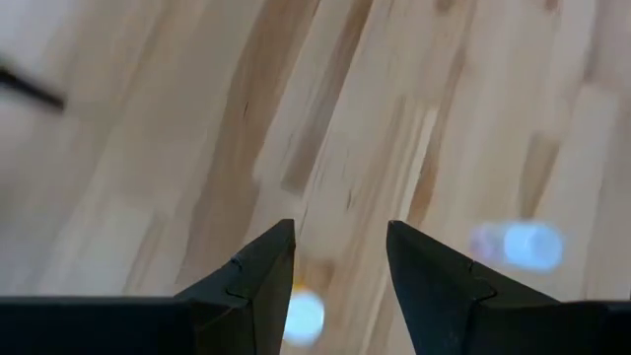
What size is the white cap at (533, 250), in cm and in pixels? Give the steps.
True size ~ 3.5 cm
Endpoints: (533, 222), (533, 270)
Apparent size = 270 - 222 = 48 px
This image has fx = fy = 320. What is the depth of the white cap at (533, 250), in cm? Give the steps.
Depth = focal length * true size / apparent size = 320 * 3.5 / 48 = 23.3 cm
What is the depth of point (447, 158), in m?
0.284
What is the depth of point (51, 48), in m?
0.241
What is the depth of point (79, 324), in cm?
3.4
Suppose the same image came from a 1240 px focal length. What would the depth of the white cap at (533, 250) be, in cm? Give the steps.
Depth = focal length * true size / apparent size = 1240 * 3.5 / 48 = 90.4 cm
